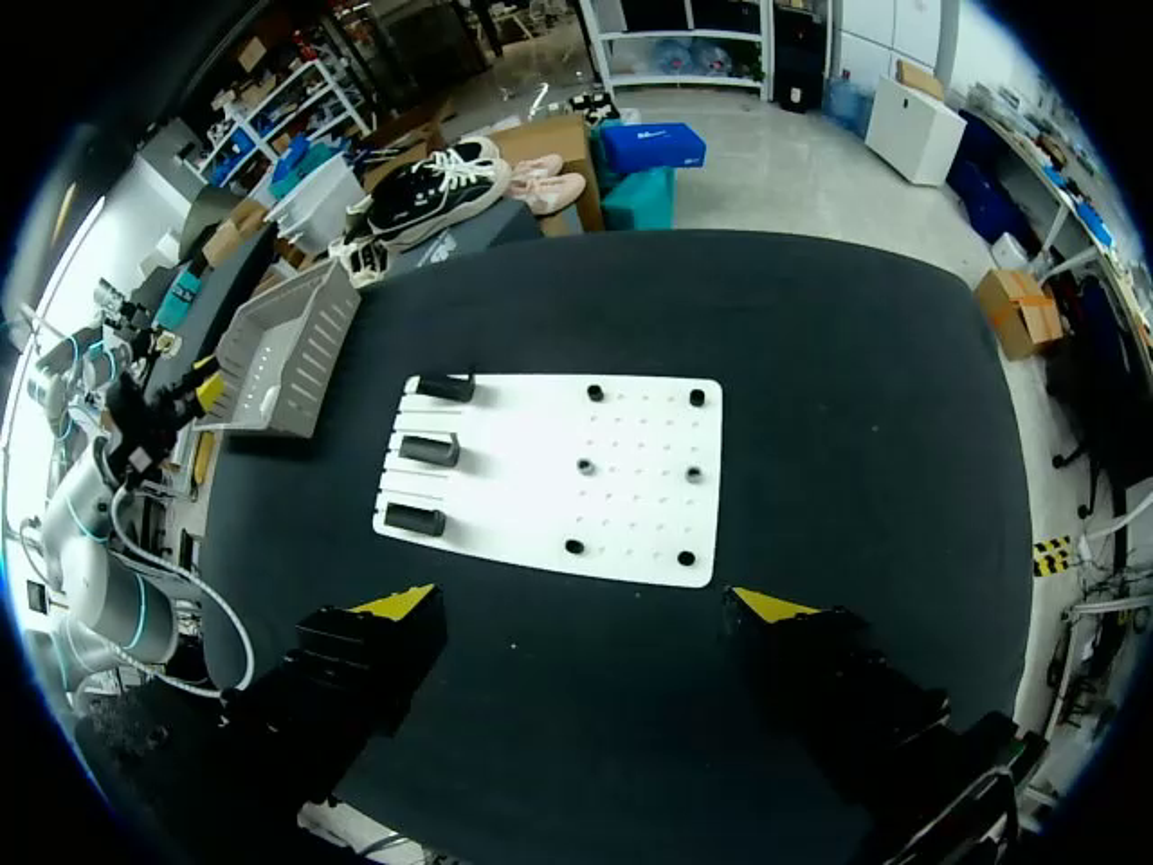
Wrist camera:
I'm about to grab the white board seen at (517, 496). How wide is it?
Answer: 6.2 inches
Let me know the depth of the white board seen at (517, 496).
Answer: 11.6 inches
